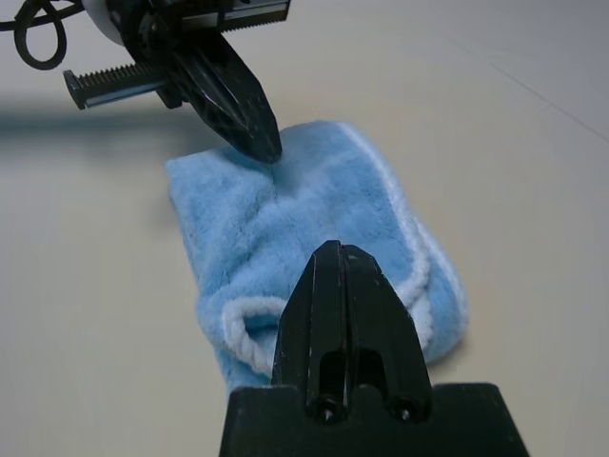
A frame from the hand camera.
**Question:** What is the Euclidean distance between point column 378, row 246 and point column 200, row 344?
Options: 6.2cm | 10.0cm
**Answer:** 10.0cm

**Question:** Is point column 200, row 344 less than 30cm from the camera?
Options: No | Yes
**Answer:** Yes

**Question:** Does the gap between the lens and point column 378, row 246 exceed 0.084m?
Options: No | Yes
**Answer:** Yes

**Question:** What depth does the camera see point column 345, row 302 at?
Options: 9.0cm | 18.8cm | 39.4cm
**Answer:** 9.0cm

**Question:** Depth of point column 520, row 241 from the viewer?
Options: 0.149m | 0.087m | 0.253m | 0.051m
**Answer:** 0.253m

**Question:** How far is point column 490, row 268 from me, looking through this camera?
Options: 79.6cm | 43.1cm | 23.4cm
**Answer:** 23.4cm

